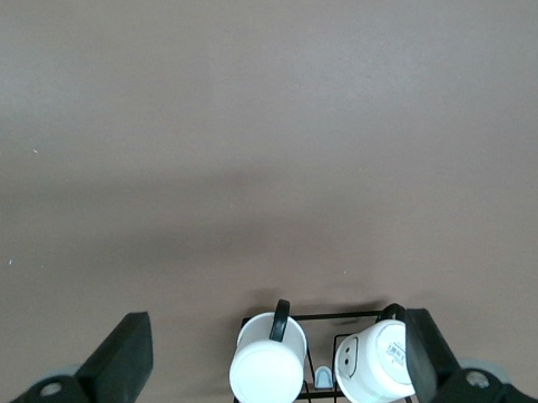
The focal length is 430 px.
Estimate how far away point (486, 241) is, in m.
0.64
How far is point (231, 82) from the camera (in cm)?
60.8
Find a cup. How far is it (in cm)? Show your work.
Pixel: (272, 347)
Opposite edges: (236, 352), (304, 360)
Span in the image = sqrt((304 - 236)**2 + (360 - 352)**2) = 68 px
Real span ~ 8.1 cm
Distance = focal length * real span / span in the image = 430 * 8.1 / 68 = 51.2 cm
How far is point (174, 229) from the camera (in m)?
0.63
